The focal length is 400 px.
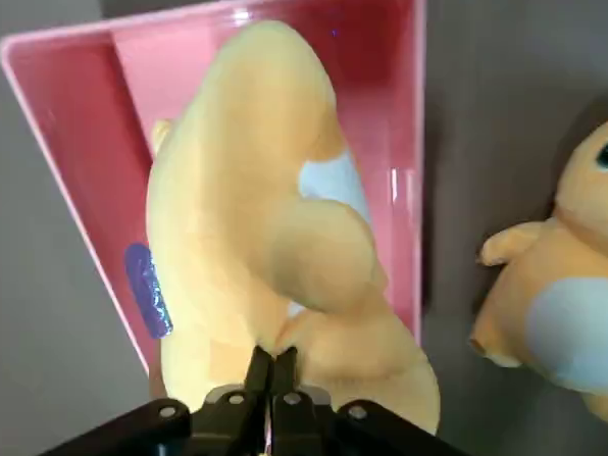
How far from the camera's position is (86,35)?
0.238 m

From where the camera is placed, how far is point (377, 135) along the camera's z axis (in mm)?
335

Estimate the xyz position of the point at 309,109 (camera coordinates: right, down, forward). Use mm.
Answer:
(2, -43, 147)

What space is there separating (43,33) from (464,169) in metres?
0.317

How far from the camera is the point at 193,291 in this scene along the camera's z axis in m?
0.141

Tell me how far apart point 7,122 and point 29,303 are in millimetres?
221

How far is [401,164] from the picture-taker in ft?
1.000

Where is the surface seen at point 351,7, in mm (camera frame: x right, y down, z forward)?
(35, -162, 293)

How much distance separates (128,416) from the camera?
0.324 ft

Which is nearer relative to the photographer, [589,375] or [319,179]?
[319,179]

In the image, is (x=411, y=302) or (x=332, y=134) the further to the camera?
(x=411, y=302)

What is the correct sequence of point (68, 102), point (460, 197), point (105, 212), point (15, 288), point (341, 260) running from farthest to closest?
point (15, 288) → point (460, 197) → point (105, 212) → point (68, 102) → point (341, 260)

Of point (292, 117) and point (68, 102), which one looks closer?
point (292, 117)

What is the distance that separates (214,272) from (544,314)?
0.890 ft

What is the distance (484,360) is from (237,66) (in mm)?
431

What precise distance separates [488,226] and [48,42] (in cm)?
36.6

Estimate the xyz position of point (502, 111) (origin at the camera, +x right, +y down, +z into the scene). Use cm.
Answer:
(15.8, -9.3, 31.8)

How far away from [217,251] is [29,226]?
37.6cm

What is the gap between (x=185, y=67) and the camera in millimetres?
322

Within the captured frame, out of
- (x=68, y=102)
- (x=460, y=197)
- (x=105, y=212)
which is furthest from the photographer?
(x=460, y=197)

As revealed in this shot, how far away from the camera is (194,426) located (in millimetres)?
95

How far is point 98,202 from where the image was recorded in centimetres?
29.9

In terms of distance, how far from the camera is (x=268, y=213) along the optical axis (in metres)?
0.141
